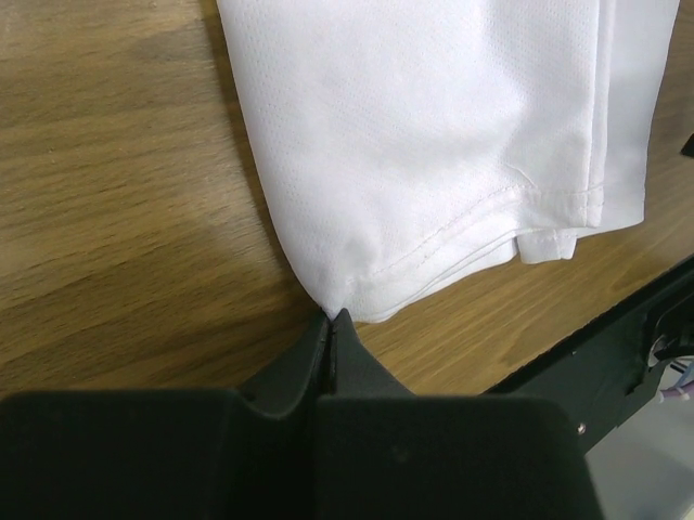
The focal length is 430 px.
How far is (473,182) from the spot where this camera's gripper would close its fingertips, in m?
0.074

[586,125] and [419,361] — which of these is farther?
[419,361]

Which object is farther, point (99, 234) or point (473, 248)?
point (473, 248)

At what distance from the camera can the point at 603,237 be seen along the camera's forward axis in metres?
0.248

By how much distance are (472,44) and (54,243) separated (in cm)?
13.8

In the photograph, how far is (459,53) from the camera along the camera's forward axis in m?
0.141

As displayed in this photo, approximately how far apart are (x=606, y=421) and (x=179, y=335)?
36.6cm

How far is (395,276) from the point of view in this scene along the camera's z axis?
153 mm

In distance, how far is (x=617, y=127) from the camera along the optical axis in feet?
0.663

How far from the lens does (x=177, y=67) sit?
0.102 m

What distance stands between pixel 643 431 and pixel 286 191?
18.68 inches

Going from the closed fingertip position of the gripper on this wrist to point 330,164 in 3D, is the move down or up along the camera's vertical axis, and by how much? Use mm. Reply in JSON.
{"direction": "up", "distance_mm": 49}

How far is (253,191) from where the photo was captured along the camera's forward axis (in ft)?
0.402

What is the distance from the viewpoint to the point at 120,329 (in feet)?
0.377

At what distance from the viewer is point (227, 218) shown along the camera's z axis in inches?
4.75

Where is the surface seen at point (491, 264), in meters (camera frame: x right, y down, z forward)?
(0.062, 0.000, 0.184)

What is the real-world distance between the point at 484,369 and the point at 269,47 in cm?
18.5

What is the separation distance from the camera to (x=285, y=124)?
0.117 meters

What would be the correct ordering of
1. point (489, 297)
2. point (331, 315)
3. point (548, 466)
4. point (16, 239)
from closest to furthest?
point (548, 466) → point (16, 239) → point (331, 315) → point (489, 297)

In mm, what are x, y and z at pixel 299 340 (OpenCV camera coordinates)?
(-13, 20, 112)

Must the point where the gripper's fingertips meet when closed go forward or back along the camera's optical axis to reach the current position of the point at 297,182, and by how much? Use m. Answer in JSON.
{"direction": "back", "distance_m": 0.025}

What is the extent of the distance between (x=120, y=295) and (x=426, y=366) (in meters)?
0.132

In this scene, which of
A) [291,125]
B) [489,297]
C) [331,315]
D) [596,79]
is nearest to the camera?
[291,125]

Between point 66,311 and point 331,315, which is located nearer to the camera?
point 66,311

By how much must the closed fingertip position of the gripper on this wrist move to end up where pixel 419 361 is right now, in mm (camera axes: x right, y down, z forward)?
(37, 24, 41)

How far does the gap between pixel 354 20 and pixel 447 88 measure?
0.133ft

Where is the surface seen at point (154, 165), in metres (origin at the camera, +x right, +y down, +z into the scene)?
(-0.049, -0.025, 0.106)
